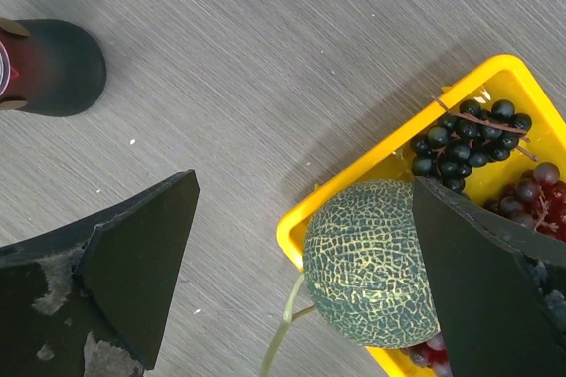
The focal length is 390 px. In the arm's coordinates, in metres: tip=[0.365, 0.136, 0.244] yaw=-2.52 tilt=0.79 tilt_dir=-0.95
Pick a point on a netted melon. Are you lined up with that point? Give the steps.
Netted melon: pixel (364, 270)
Where the gripper would land if lowered straight down: (307, 136)
Offset right in the image: about 0.037 m
Offset up in the image: about -0.072 m
Image right, in the arm's axes = (cos(yaw), sin(yaw)) = (cos(-2.52), sin(-2.52)) = (-0.813, -0.582)
Image up, in the arm's axes = (-sin(yaw), cos(yaw)) = (0.582, -0.813)
Move = offset right * image right + offset up * image up = 0.037 * (-0.813, -0.582) + (-0.072) * (0.582, -0.813) = (-0.072, 0.037) m
New position = tip + move = (0.365, 0.136) + (-0.072, 0.037) = (0.293, 0.173) m
Length of the move = sqrt((-0.072)^2 + 0.037^2) = 0.081 m
Lined up (within 0.02 m)? 0.081 >= 0.02, so no
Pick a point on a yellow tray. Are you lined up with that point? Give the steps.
Yellow tray: pixel (503, 76)
Where the gripper would land if lowered straight down: (307, 136)
Offset right in the image: about 0.161 m
Offset up in the image: about 0.055 m
Image right, in the arm's axes = (cos(yaw), sin(yaw)) = (cos(-2.52), sin(-2.52)) = (-0.813, -0.582)
Image up, in the arm's axes = (-sin(yaw), cos(yaw)) = (0.582, -0.813)
Move = offset right * image right + offset up * image up = 0.161 * (-0.813, -0.582) + 0.055 * (0.582, -0.813) = (-0.099, -0.138) m
New position = tip + move = (0.365, 0.136) + (-0.099, -0.138) = (0.266, -0.002) m
Length of the move = sqrt((-0.099)^2 + (-0.138)^2) = 0.170 m
Lined up (within 0.02 m)? 0.170 >= 0.02, so no
